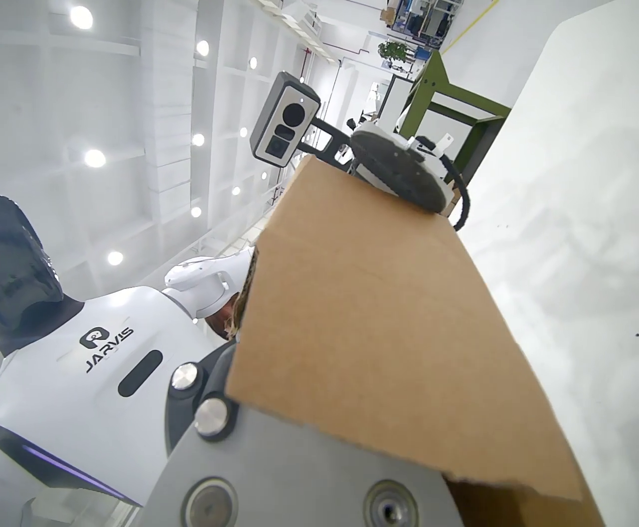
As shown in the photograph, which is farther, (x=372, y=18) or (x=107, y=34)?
(x=372, y=18)

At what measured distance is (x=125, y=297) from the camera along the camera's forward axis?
39.2cm

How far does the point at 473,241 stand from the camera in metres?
0.437

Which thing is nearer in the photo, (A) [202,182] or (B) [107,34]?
(B) [107,34]

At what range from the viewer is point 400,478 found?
47 mm

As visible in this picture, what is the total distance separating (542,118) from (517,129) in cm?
5.7

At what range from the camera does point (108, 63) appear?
115.21 inches

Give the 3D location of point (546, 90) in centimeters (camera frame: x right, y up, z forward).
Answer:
(37.6, 26.5, 34.0)

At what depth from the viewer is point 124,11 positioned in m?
2.827

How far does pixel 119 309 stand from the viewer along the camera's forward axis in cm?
35.9

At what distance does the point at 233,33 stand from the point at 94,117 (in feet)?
9.450

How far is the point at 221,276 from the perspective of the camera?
542 mm

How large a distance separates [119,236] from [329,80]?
19.943ft

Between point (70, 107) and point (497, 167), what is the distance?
4.497 meters

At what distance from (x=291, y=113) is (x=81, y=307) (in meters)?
0.453

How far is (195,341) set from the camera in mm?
395

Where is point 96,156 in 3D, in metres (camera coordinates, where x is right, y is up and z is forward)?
(-3.050, 1.366, 3.136)

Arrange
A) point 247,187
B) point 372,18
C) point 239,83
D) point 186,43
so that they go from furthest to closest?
1. point 247,187
2. point 239,83
3. point 372,18
4. point 186,43

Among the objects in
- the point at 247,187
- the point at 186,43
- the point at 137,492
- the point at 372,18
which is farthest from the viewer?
the point at 247,187

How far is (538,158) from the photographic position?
32.6 centimetres

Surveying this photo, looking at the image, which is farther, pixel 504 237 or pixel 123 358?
pixel 504 237

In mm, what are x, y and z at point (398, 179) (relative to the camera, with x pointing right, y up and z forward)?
(41, 36, 115)

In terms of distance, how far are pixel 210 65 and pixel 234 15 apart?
1049 millimetres
